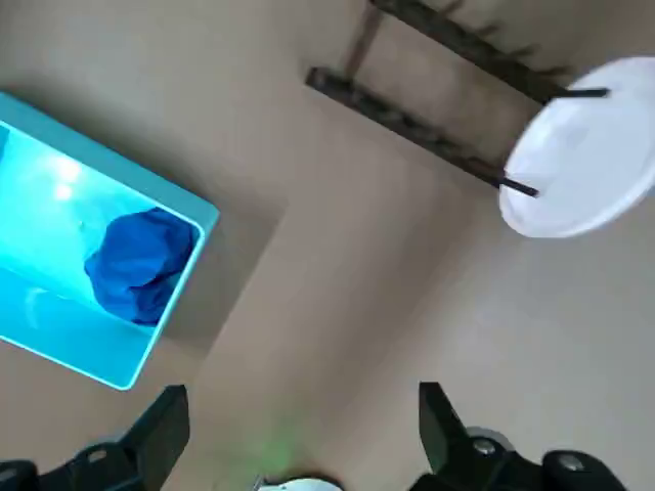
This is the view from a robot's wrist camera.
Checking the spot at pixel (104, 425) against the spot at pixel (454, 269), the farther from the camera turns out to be the spot at pixel (104, 425).
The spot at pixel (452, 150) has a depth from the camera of 19in.
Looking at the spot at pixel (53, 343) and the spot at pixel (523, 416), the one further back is the spot at pixel (523, 416).
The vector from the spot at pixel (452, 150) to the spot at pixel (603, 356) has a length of 15in.
